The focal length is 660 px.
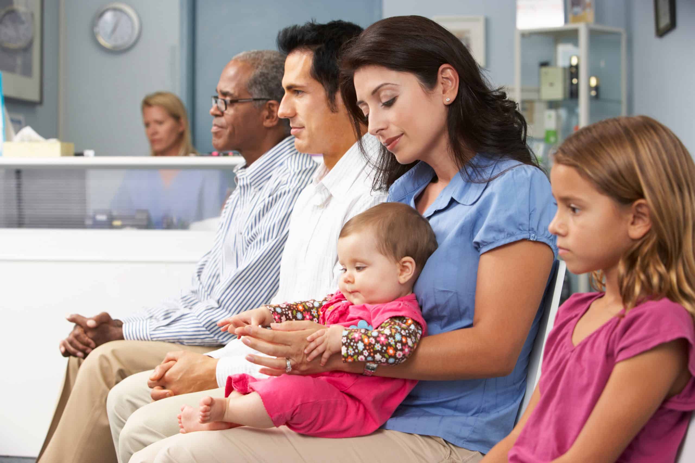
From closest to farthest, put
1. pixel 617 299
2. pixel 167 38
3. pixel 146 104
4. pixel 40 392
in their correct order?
1. pixel 617 299
2. pixel 40 392
3. pixel 146 104
4. pixel 167 38

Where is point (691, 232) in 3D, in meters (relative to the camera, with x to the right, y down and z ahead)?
(0.39, 0.00, 0.76)

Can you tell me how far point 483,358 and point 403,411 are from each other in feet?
0.61

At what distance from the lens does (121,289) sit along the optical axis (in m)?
2.37

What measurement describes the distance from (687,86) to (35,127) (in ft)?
14.3

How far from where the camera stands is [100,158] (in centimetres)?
242

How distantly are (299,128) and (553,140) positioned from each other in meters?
3.47

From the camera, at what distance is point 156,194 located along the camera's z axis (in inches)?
96.3

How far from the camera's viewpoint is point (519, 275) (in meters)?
1.06

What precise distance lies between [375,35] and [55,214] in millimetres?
1748

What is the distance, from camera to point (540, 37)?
4672 millimetres

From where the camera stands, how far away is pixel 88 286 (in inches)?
94.0

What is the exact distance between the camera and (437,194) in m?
1.31

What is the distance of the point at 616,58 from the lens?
183 inches

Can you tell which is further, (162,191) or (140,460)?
(162,191)

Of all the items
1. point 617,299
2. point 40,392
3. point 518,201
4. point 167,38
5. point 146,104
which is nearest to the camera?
point 617,299

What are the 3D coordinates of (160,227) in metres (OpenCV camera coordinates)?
(-0.69, -0.01, 2.43)

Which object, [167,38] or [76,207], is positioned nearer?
[76,207]

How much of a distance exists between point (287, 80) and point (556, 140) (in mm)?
3438

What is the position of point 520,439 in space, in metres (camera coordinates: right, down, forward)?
(0.23, 0.28, 0.88)

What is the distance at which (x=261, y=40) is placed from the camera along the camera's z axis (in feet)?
17.0

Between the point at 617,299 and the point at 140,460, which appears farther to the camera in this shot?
the point at 140,460

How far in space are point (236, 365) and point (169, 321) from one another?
594 millimetres
